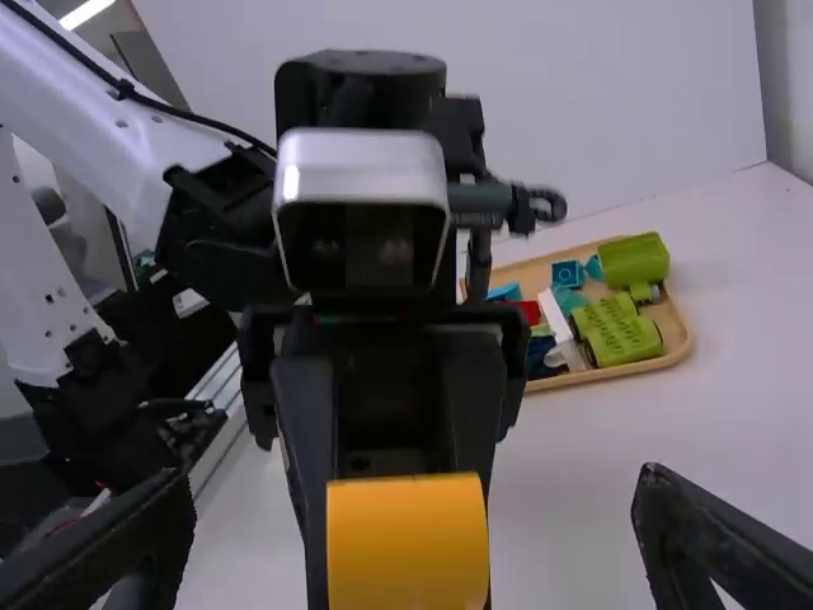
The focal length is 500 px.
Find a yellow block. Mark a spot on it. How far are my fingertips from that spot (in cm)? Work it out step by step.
Where the fingertips would meet: pixel (411, 493), depth ≈ 9.5 cm
Yellow block: pixel (408, 536), depth ≈ 9.5 cm
Forward = object depth - fingertip depth = 9.5 - 9.5 = 0.0 cm
Right of the fingertips ≈ -0.1 cm
Down from the fingertips ≈ 0.8 cm
Distance = √(forward² + right² + down²) = √(0.0² + (-0.1)² + 0.8²) = 0.8 cm
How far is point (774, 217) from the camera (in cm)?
55.5
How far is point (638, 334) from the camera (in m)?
0.432
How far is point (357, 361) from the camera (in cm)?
15.9
